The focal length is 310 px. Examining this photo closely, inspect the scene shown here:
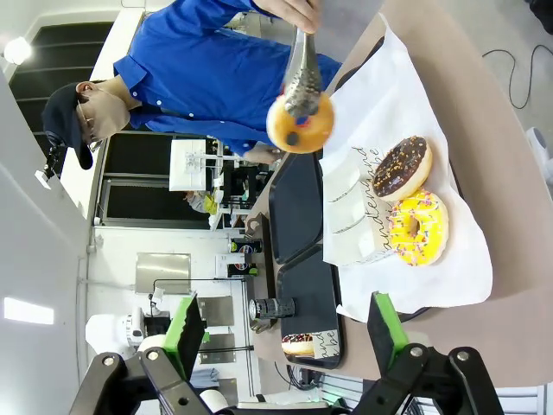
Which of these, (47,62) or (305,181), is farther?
(47,62)

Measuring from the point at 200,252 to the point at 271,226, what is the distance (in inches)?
82.93

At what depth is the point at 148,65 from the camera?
70.4 centimetres

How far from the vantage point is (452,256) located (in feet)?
1.019

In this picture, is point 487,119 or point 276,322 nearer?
point 487,119

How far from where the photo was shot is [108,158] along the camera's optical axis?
3317mm

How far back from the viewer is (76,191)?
9.141ft

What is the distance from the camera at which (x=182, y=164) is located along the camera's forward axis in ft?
7.524

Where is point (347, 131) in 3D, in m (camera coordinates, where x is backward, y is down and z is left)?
(-0.527, -0.143, -0.124)

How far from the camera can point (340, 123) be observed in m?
0.545

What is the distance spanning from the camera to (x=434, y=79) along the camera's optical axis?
0.356 m

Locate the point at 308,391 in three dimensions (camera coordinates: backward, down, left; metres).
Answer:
(-0.972, 0.621, -0.108)

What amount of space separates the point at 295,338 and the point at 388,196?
369 mm

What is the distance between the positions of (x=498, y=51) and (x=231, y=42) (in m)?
1.136

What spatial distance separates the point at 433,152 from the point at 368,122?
6.37 inches

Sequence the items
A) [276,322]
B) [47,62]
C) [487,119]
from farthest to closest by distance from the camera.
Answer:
[47,62]
[276,322]
[487,119]

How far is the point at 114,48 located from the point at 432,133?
4212 millimetres

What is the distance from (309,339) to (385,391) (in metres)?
0.529

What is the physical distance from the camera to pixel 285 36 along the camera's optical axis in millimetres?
3027

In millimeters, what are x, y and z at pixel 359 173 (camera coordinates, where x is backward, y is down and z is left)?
(-426, -56, -116)

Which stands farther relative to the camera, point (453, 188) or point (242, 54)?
point (242, 54)

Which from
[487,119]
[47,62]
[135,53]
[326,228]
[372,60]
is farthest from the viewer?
[47,62]

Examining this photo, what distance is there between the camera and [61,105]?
62.1 centimetres
